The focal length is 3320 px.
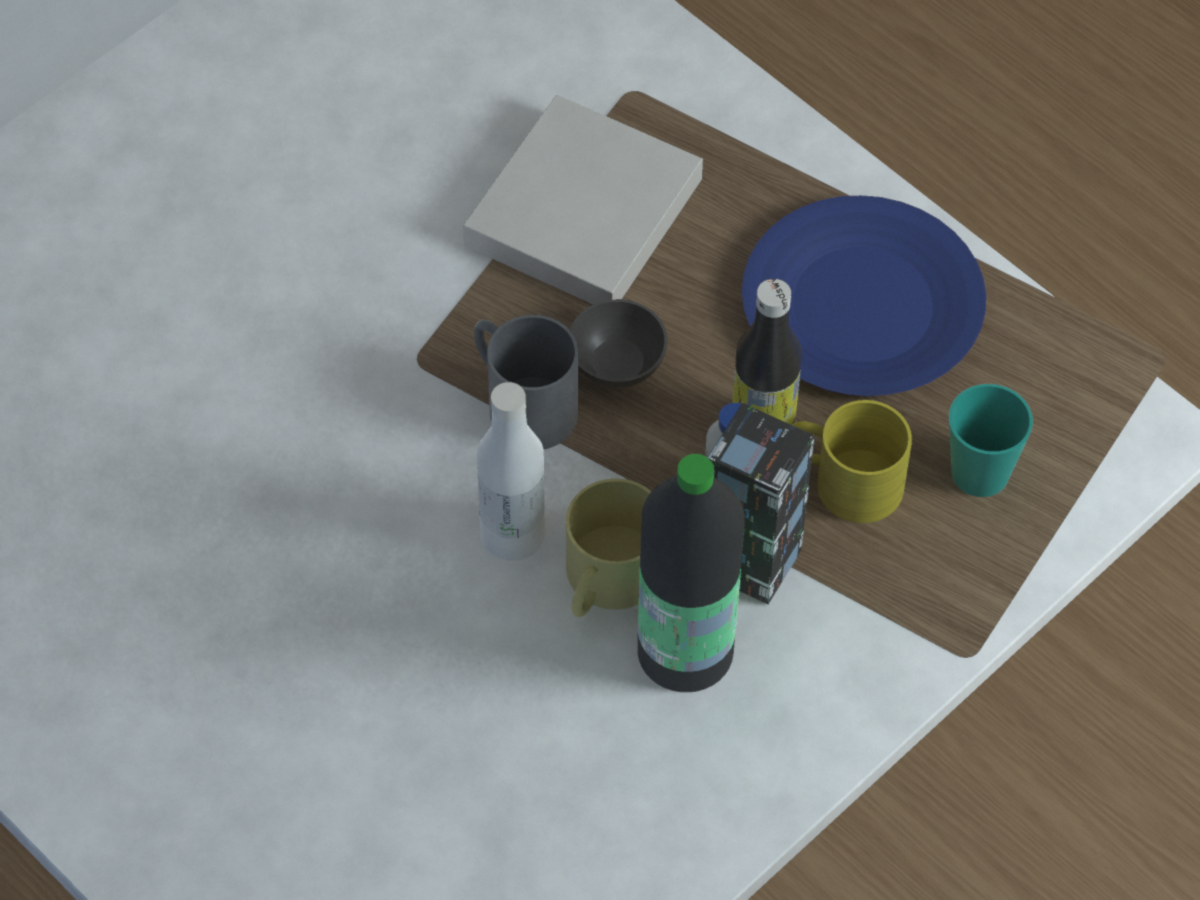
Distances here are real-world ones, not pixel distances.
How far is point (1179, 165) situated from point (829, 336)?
141.3cm

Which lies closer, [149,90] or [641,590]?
[641,590]

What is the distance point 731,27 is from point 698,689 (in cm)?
178.8

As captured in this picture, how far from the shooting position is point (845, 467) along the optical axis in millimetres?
3019

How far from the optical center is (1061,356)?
10.462 feet

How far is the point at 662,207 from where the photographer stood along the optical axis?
323.8cm

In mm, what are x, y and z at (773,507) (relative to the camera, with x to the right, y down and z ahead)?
(152, 50, 2898)

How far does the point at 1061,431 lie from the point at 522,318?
0.52 m

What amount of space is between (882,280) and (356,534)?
1.895 ft

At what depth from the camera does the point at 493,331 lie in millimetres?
3092

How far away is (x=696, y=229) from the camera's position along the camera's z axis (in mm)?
3267

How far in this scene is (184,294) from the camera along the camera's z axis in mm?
3223

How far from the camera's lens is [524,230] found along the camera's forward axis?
126.85 inches

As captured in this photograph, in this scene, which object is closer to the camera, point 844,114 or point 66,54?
point 66,54

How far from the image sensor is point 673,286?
127.17 inches

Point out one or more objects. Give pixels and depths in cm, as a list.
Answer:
- mug (605, 545): 307.0 cm
- bottle (769, 356): 299.2 cm

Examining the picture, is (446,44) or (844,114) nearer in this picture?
(446,44)

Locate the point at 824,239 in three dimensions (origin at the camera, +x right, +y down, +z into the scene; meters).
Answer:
(0.220, -0.206, 3.250)
